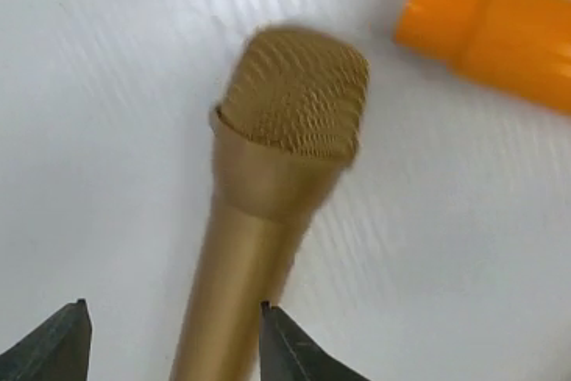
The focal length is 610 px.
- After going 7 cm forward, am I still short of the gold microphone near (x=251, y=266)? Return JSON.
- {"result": false}
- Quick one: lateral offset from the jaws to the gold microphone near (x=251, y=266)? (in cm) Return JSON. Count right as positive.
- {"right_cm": 2.4}
